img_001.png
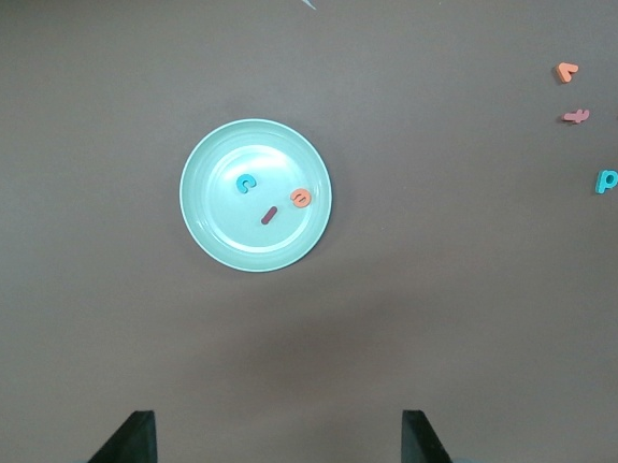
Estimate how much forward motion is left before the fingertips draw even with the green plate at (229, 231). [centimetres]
The fingertips would come level with the green plate at (229, 231) after a forward move of 41.0 cm.

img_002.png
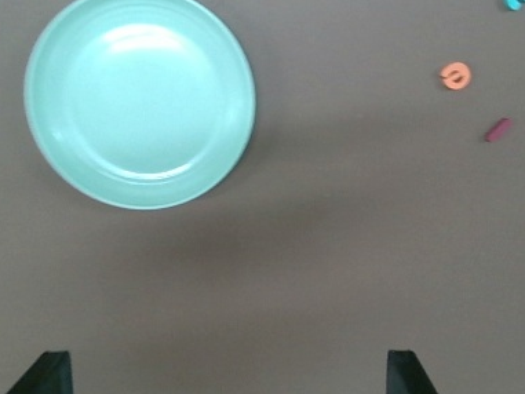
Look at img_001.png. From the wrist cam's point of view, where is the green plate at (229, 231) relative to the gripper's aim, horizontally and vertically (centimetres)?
The planar move that aligns the end effector with the green plate at (229, 231) is 9.5 cm left and 6.9 cm up.

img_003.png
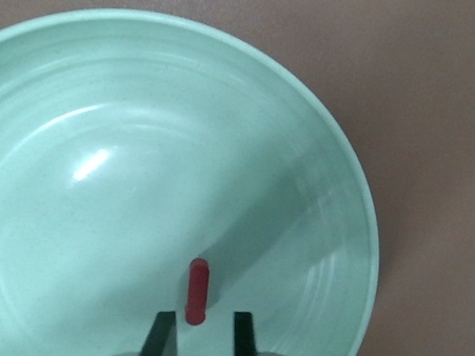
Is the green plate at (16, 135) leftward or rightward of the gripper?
Relative to the end effector, the green plate at (16, 135) falls on the left.

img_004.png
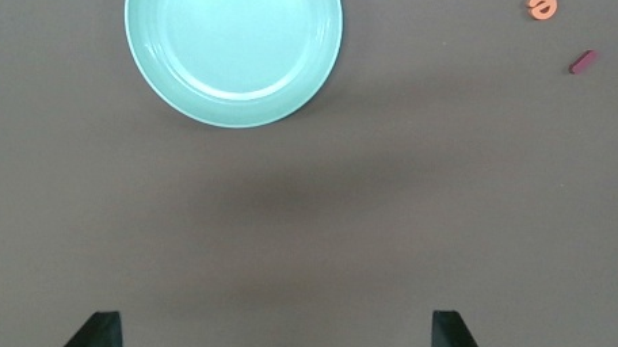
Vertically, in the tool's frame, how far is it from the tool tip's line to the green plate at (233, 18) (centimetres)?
Relative to where the jaws point in the wrist view, the green plate at (233, 18) is 13.2 cm up.

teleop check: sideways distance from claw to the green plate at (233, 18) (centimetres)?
Taken left-right from the claw, the green plate at (233, 18) is located 6.4 cm left.

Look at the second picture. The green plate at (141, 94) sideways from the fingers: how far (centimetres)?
The sideways correction needed to align the end effector with the green plate at (141, 94) is 10.3 cm left.

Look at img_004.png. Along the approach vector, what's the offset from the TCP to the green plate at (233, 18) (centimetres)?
Looking down the gripper's axis, the fingertips are behind the green plate at (233, 18) by 34.3 cm.

